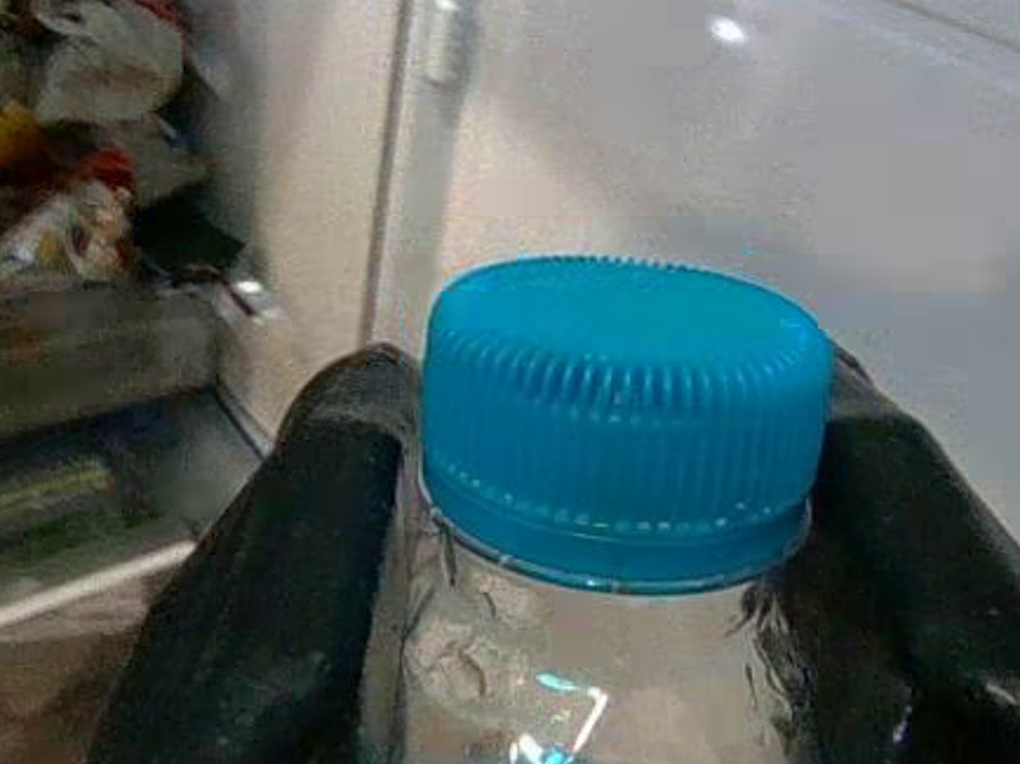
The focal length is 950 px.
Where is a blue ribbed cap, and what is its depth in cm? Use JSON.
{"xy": [623, 412], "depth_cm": 6.1}
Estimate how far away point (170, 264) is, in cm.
58.0
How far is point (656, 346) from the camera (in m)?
0.065
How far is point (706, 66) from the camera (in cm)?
28.5
